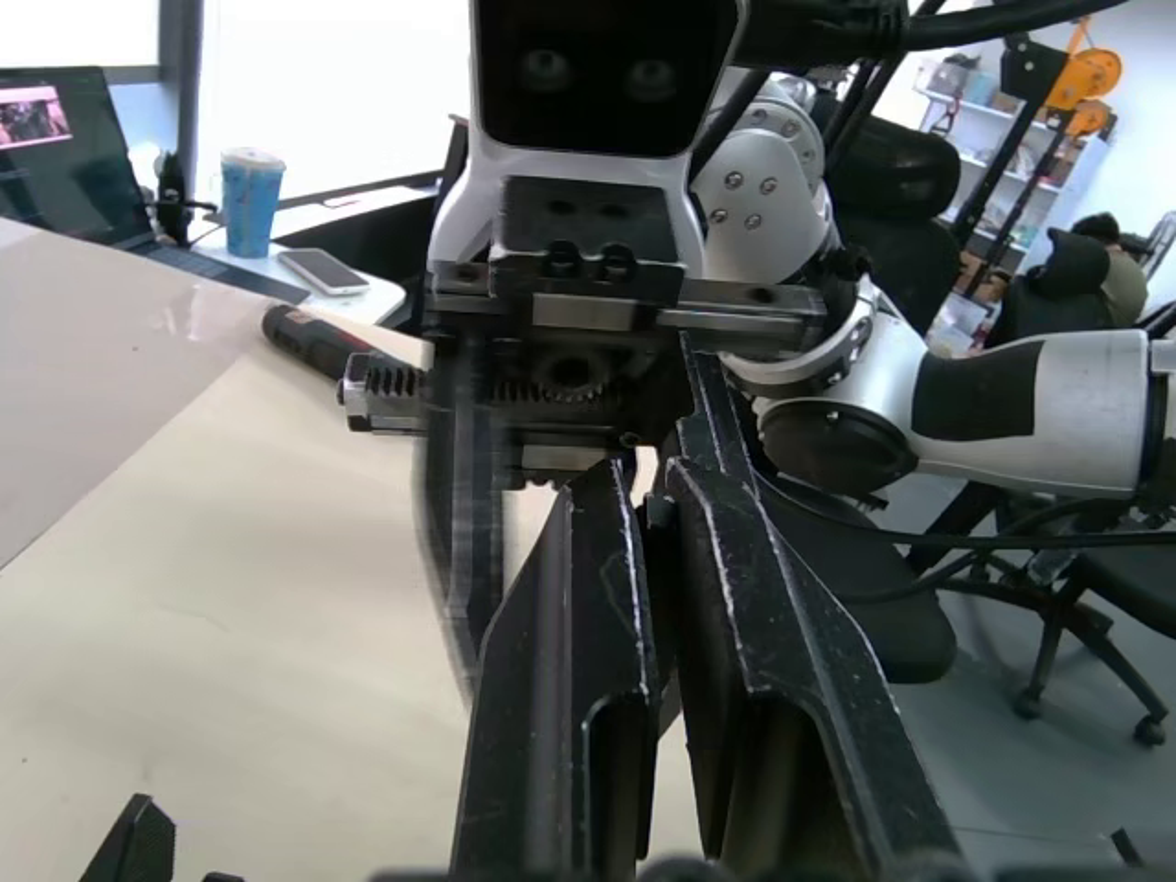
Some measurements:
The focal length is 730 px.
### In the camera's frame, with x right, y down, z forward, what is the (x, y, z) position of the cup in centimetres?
(-47.2, -33.2, 98.4)

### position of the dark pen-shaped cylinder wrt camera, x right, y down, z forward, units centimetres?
(-21.4, -7.9, 56.5)

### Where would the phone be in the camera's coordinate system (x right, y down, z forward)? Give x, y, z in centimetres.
(-36.4, -23.0, 101.7)

